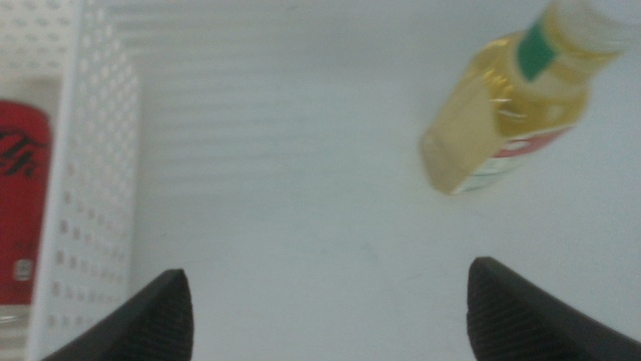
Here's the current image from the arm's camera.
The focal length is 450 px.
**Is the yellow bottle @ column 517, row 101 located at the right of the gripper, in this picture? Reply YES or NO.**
YES

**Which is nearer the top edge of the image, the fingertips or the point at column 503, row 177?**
the point at column 503, row 177

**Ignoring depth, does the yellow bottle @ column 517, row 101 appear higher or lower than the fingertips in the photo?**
higher

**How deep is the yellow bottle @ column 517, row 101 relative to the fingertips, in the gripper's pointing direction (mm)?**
138mm

